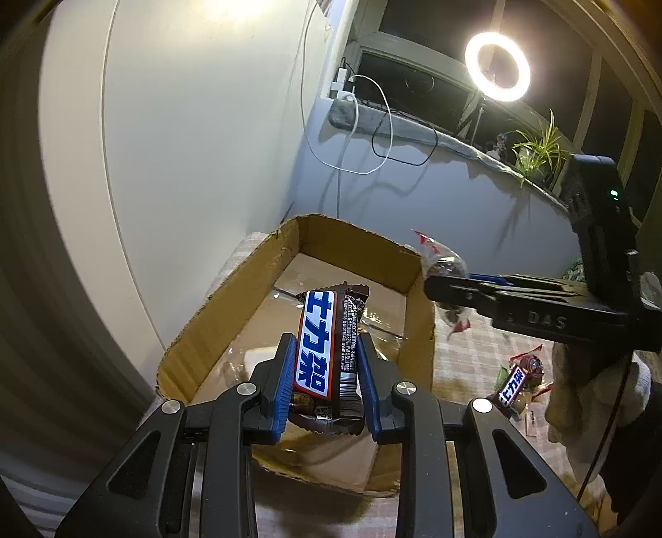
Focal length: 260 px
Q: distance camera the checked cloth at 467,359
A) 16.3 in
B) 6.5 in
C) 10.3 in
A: C) 10.3 in
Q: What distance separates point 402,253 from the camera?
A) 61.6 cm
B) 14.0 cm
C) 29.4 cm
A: C) 29.4 cm
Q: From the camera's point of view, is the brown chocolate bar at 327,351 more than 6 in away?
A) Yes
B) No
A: B) No
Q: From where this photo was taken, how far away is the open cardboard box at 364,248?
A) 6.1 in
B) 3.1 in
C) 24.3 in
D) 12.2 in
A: D) 12.2 in
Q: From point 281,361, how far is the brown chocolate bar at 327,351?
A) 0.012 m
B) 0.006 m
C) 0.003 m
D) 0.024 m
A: D) 0.024 m
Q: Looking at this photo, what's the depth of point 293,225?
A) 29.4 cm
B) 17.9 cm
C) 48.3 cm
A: A) 29.4 cm
